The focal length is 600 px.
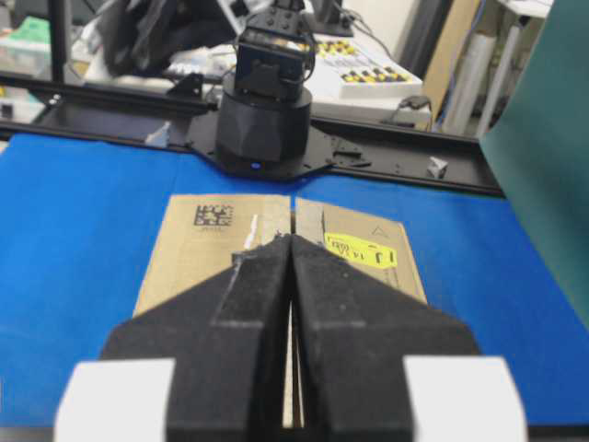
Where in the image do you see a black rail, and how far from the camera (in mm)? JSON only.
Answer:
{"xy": [111, 92], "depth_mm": 930}

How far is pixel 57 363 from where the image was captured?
0.482m

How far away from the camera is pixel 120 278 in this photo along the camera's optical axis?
22.87 inches

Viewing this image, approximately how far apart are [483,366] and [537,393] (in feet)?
1.683

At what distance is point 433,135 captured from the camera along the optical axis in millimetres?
974

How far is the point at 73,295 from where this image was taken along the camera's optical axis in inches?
21.67

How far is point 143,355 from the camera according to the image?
87mm

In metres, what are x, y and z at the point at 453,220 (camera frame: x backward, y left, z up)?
(-0.782, -0.212, 0.011)

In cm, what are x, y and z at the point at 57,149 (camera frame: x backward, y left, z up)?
(-77.2, 30.2, 10.3)

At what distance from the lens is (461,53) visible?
8.938 ft

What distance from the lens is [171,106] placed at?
0.930m

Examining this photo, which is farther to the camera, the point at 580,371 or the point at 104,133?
the point at 104,133

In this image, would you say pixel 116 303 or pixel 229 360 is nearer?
pixel 229 360

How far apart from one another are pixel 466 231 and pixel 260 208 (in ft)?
1.184

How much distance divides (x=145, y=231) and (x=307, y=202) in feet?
0.713

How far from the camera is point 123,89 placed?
94.4cm

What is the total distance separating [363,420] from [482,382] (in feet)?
0.058

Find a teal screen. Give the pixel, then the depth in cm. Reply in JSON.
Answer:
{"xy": [544, 139], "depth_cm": 78.6}

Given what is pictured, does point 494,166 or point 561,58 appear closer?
point 561,58
